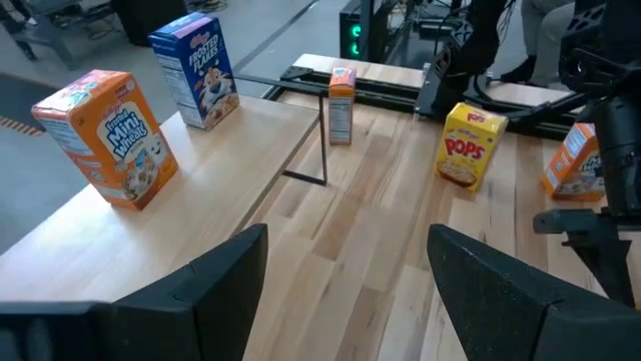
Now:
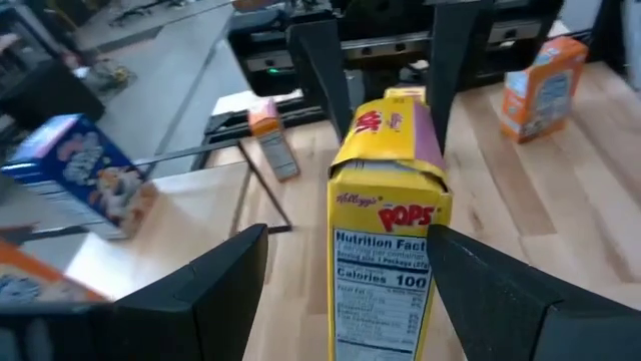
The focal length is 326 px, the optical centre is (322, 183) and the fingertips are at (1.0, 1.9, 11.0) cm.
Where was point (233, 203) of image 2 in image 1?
[295, 140]
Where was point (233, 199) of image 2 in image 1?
[297, 137]
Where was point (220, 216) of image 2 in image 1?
[280, 147]
